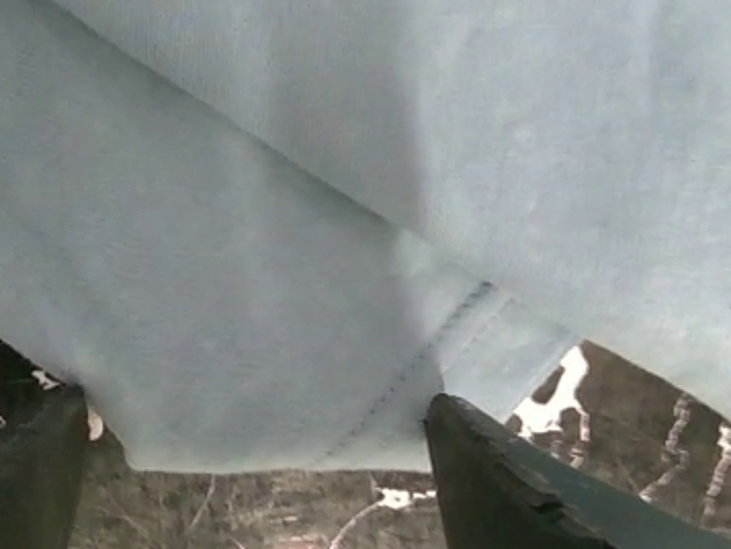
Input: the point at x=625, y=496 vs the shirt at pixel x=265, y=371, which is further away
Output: The shirt at pixel x=265, y=371 lies farther out.
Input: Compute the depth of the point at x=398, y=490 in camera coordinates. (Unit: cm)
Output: Looks like 17.4 cm.
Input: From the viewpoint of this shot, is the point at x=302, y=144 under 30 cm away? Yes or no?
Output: Yes.
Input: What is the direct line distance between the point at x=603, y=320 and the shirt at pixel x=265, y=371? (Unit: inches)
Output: roughly 2.5 in
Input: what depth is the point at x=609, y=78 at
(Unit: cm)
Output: 14.3 cm from the camera.
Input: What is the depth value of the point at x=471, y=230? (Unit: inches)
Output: Depth: 5.7 in.
